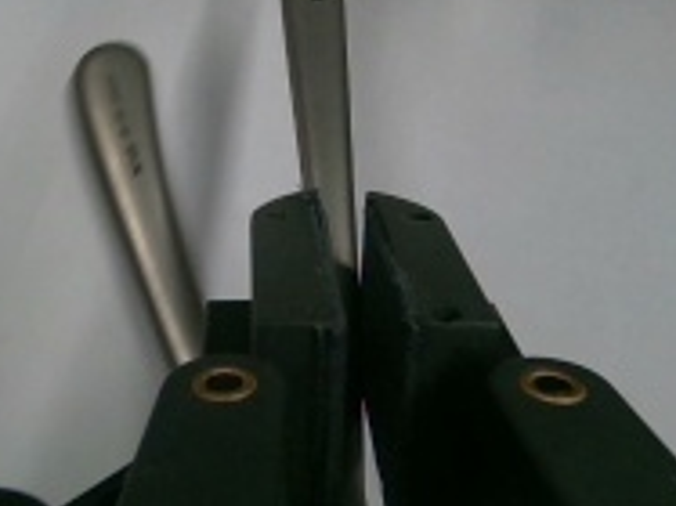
What's the length of the vector from the spot at pixel (522, 99) to the spot at pixel (70, 193)?
1. 18.8 cm 2. 7.1 cm 3. 11.6 cm

3

So is the spot at pixel (218, 395) further from the camera than 4 cm, would you say?
1. No 2. Yes

2

What's the depth of the spot at pixel (522, 99) in this frame?
1. 10.6 cm 2. 20.6 cm

2

Is the spot at pixel (70, 193) more remote from the camera than the spot at pixel (413, 110)?
1. Yes 2. No

2

Please tell me the depth of the spot at pixel (652, 117) as seen from the camera.
1. 14.4 cm 2. 21.2 cm

2

What's the straight distance from the spot at pixel (218, 395) over to the spot at pixel (652, 117)?
1. 9.3 cm 2. 2.6 cm 3. 17.7 cm 4. 4.9 cm

3

the spot at pixel (471, 164) vs the spot at pixel (225, 348), which is further away
1. the spot at pixel (225, 348) 2. the spot at pixel (471, 164)

2

